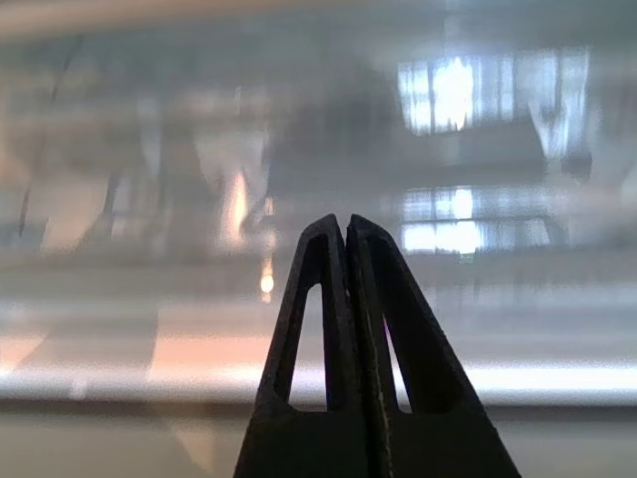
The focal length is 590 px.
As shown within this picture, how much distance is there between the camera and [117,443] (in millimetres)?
266

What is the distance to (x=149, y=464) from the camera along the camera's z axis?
10.24 inches

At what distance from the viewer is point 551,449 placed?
0.788 ft

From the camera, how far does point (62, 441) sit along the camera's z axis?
0.269 meters

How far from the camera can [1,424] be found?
0.276 metres

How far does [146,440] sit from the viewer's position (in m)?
0.264
